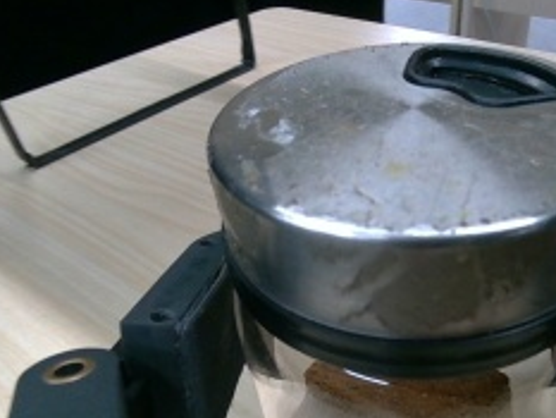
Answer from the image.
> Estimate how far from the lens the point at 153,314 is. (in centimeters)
About 6.4 centimeters
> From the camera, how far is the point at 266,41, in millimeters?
About 513 millimeters
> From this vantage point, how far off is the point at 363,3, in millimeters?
About 1357 millimeters
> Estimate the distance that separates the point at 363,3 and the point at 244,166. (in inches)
About 56.1 inches
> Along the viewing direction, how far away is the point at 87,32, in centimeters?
About 112.0 centimeters
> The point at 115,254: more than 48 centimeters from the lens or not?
No
